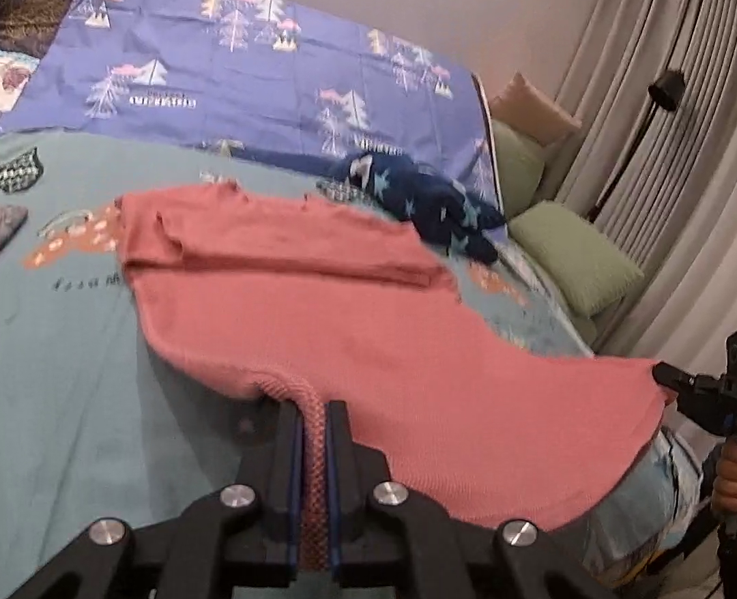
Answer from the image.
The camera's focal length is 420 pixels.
Operator: I need to know: is the spot at x=348, y=3 over 3 metres from the camera?
A) Yes B) No
Robot: B
Operator: What's the z-distance of the spot at x=244, y=61 from the camera?
A) 1.012 metres B) 0.359 metres C) 1.700 metres D) 0.603 metres
Robot: A
Operator: Compute the depth of the teal bedspread seen at x=42, y=369 in camera coordinates.
A) 0.226 metres B) 0.350 metres
Robot: A
Operator: Tell me the distance from the viewpoint to the spot at x=237, y=296.
A) 0.467 metres B) 0.331 metres
Robot: B
Operator: What distance separates the spot at x=207, y=250 from the camera?
A) 0.357 metres B) 0.655 metres C) 0.106 metres D) 0.195 metres
Robot: A
Operator: What's the camera's distance to the spot at x=265, y=559?
A) 0.064 metres B) 0.033 metres C) 0.017 metres D) 0.009 metres
Robot: A
